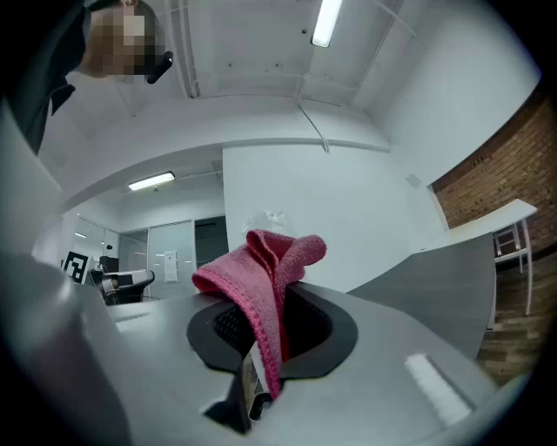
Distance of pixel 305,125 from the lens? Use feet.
around 4.3 feet
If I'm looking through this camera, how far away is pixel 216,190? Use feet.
around 9.5 feet
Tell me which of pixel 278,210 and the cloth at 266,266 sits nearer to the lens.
the cloth at 266,266
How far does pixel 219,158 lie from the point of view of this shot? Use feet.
around 3.8 feet
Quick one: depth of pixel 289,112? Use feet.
around 4.4 feet
